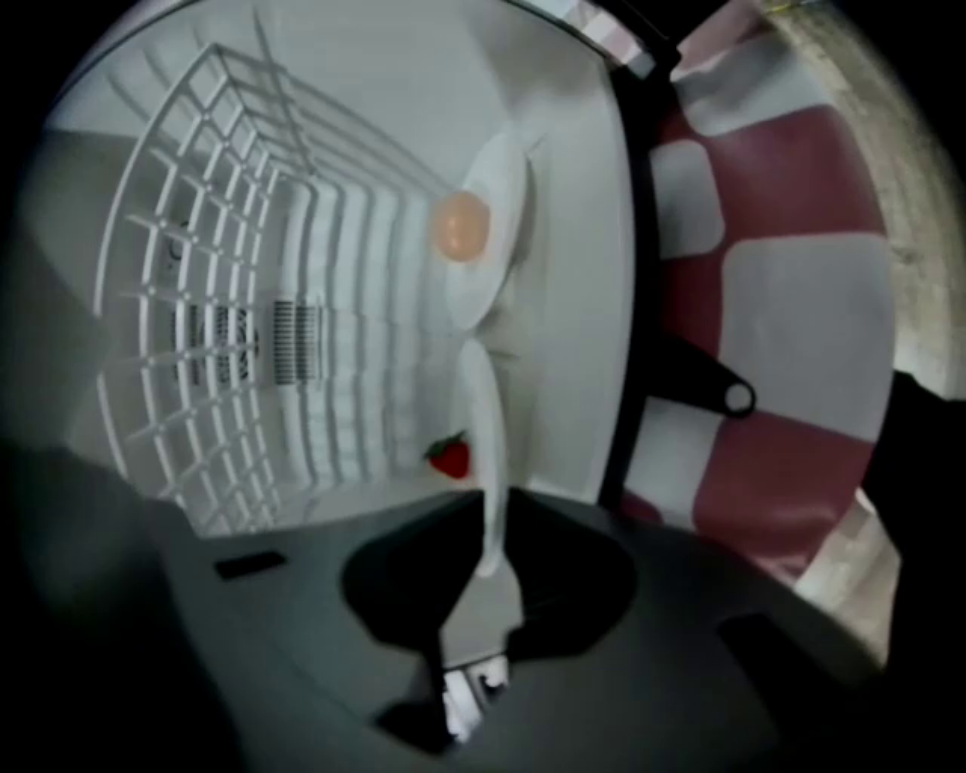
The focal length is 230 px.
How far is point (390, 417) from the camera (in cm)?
24.3
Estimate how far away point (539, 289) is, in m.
0.107
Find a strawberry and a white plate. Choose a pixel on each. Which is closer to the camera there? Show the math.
Strawberry: pixel (447, 455), depth: about 17.9 cm
White plate: pixel (498, 172), depth: about 12.4 cm
Compare the depths: 12.4 < 17.9
Answer: white plate
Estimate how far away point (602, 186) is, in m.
0.070
